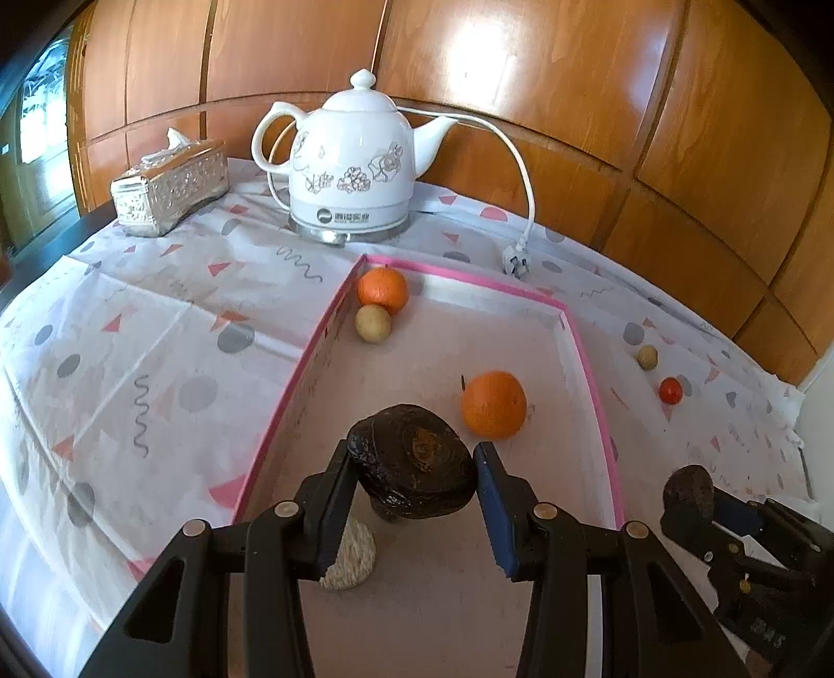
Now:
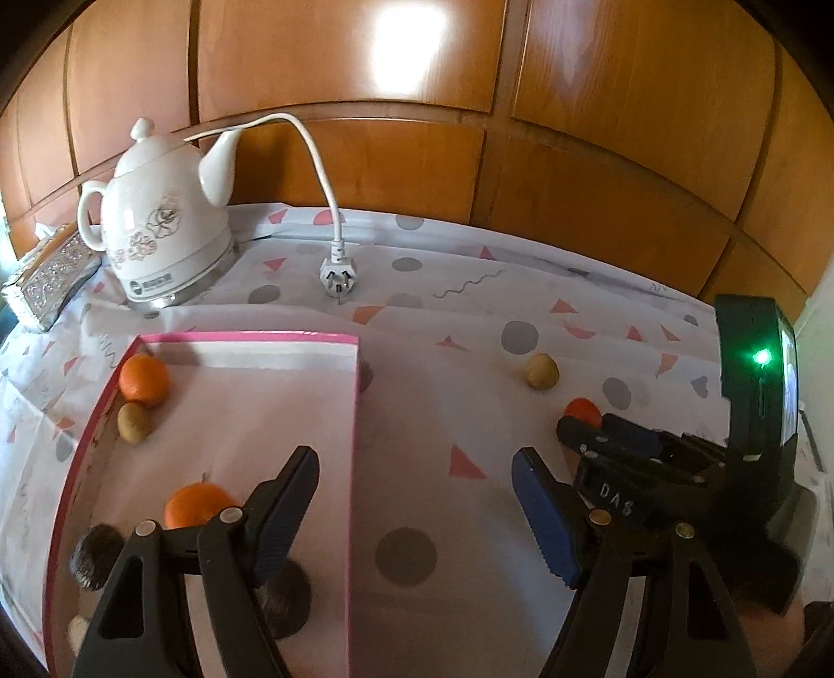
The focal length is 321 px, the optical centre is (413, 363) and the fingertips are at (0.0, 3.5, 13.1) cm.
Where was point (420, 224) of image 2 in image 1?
[562, 239]
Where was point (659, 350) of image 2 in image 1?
[709, 365]
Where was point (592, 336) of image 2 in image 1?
[673, 343]
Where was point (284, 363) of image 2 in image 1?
[500, 311]
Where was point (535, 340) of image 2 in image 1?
[642, 337]
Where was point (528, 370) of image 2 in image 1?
[641, 355]
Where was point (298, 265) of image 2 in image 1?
[473, 244]
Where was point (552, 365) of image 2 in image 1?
[656, 355]
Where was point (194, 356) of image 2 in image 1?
[419, 287]
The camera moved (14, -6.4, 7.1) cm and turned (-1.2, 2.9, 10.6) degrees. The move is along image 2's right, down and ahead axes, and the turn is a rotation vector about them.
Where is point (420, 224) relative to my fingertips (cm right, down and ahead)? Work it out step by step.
Same point in image 1: (562, 239)
Lens distortion: too large to triangulate
Depth ≈ 31.7 cm
Right of the camera ≈ 0.8 cm
Down from the camera ≈ -14.7 cm
Offset = (right, down, depth) − fingertips = (0.8, -14.7, 31.7) − (0.0, 3.5, 13.1) = (0.8, -18.2, 18.6) cm
Between the fingers? no
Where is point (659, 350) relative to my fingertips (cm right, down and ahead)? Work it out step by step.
Same point in image 1: (709, 365)
Lens distortion: too large to triangulate
Depth ≈ 23.8 cm
Right of the camera ≈ 23.3 cm
Down from the camera ≈ -1.2 cm
Offset = (right, down, depth) − fingertips = (23.3, -1.2, 23.8) − (0.0, 3.5, 13.1) = (23.3, -4.7, 10.7) cm
Between the fingers? no
